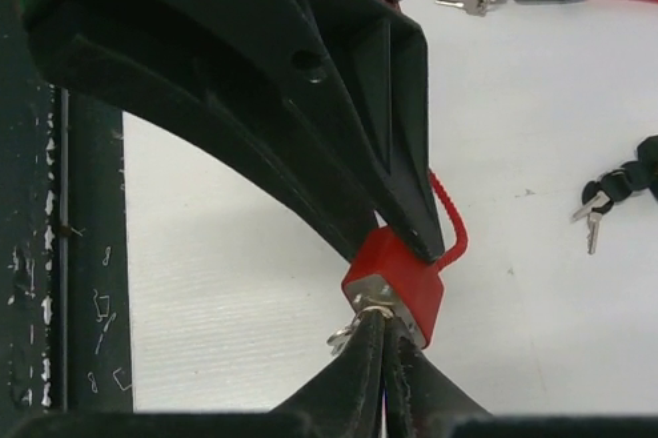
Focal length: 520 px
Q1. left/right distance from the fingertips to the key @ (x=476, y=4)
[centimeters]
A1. Looks like 6.9cm right.

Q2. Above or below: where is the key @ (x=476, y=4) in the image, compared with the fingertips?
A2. In the image, the key @ (x=476, y=4) is above the fingertips.

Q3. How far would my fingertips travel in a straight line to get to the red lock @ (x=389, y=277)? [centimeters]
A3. Looks like 1.7cm.

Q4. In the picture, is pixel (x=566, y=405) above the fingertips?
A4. No.

